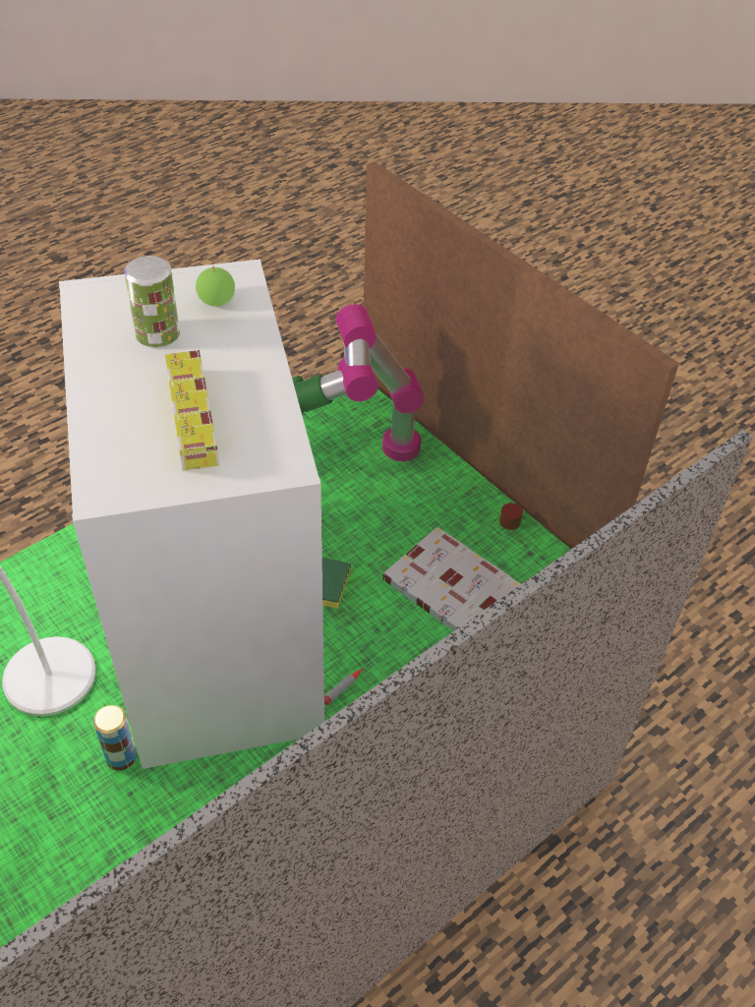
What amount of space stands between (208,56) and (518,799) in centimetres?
363.5

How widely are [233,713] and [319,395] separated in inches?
25.91

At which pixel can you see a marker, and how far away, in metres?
[341, 686], 1.930 metres

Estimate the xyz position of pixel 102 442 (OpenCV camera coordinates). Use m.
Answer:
(-0.373, -0.083, 1.439)

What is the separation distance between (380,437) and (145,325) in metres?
0.926

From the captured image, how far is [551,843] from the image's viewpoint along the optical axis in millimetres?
2415

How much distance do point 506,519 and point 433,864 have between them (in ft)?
2.293

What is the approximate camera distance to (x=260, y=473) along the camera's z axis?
140.8 centimetres

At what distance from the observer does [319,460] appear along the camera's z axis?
233.5 centimetres

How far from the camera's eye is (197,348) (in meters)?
1.575

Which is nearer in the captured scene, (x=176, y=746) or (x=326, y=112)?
(x=176, y=746)

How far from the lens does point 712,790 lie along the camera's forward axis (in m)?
2.515

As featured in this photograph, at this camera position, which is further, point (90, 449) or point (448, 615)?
point (448, 615)

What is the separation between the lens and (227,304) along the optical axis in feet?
5.407

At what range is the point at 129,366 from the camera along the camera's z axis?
5.066 ft

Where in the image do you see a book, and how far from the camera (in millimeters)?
[448,579], 2097 millimeters

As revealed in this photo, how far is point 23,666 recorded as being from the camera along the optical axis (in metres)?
1.937

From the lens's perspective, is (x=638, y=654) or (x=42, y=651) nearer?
(x=42, y=651)

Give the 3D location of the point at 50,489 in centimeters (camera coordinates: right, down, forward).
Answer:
(-95.6, -4.2, 309.7)
